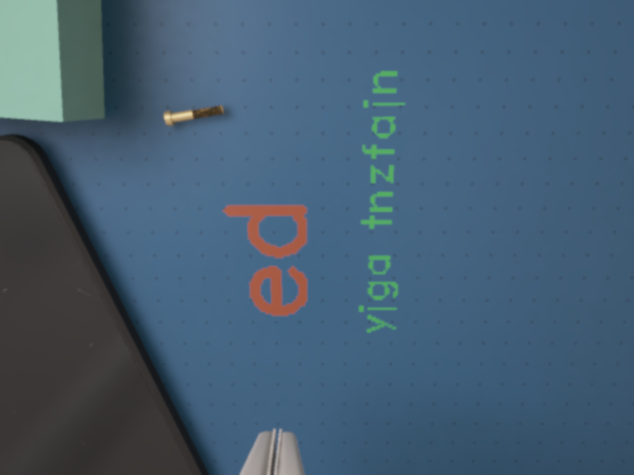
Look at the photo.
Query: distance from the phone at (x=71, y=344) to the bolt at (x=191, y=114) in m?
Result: 0.087
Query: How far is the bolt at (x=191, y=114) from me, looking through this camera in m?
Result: 0.159
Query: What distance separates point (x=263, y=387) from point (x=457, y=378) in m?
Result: 0.070
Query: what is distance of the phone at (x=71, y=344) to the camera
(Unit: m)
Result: 0.174
